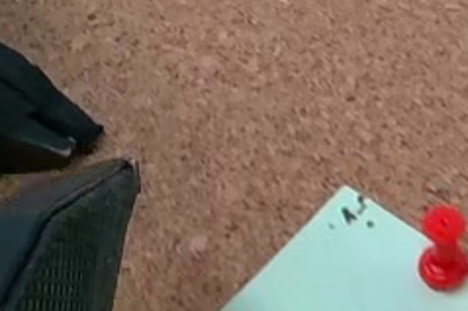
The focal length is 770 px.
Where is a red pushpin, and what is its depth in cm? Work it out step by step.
Position in the image: (445, 247)
Edge pixels: (445, 204), (445, 290)
Size in the image = 290 - 204 = 86 px
Real size ≈ 1.4 cm
Distance = focal length · real size / size in the image = 770 · 1.4 / 86 = 12.5 cm
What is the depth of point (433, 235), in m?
0.118
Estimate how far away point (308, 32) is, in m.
0.166
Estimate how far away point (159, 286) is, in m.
0.126
